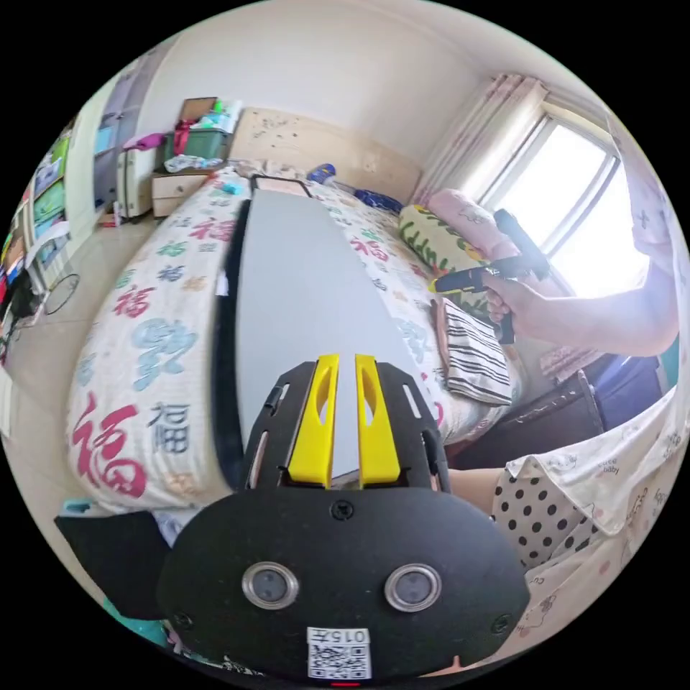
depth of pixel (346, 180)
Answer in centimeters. 188.3 centimeters from the camera.
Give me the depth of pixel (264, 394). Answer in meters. Roughly 0.407 meters.
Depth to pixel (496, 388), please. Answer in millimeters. Depth: 727 millimeters.
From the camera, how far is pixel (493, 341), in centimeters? About 90.4 centimeters from the camera.
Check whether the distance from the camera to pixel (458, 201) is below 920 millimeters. No.
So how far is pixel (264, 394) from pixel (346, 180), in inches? Looks like 101.6 inches.
